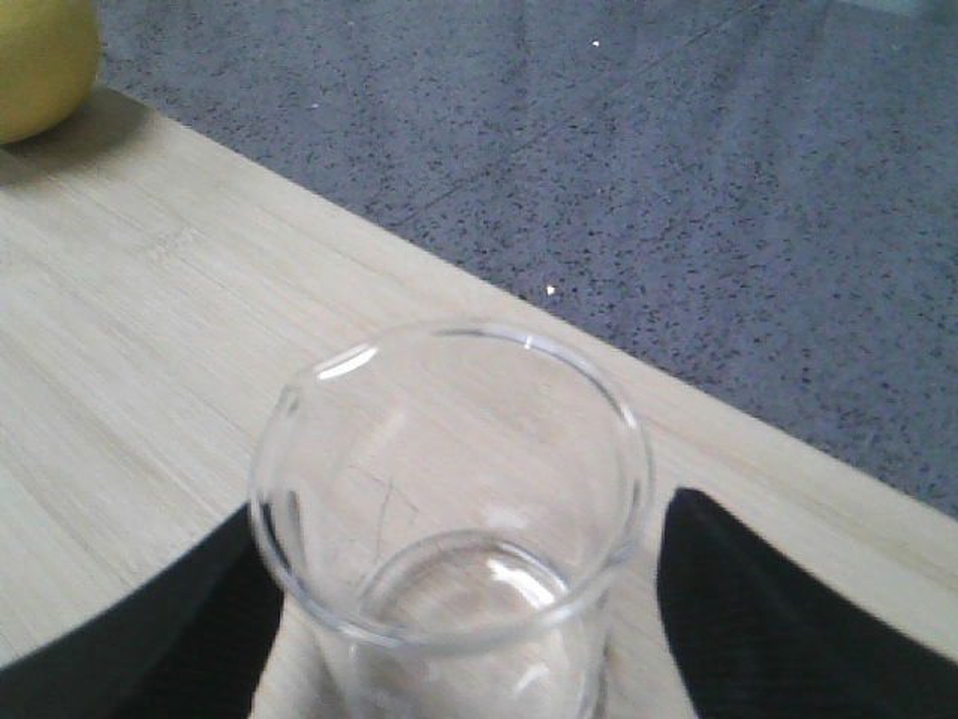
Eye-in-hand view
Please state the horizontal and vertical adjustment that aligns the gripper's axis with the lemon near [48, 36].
13.8 centimetres to the left, then 8.0 centimetres up
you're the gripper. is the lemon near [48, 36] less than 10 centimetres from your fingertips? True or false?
false
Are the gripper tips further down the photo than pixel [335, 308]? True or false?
true
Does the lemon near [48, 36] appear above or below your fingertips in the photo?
above
